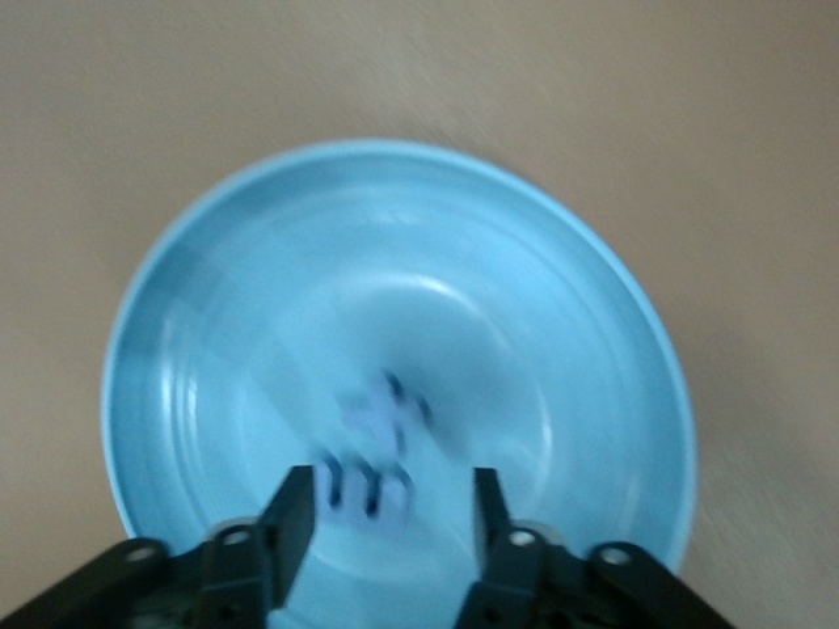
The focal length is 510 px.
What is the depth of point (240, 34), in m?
0.18
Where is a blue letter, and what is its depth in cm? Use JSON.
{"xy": [387, 430], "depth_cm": 18.4}
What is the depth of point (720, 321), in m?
0.17
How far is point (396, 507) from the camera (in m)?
0.19
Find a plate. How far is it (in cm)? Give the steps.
Pixel: (577, 302)
Edges: (102, 384), (684, 384)
Size in pixels = 684 - 102 = 582 px
True size ≈ 19.4 cm
Distance = focal length * true size / size in pixels = 510 * 19.4 / 582 = 17.0 cm
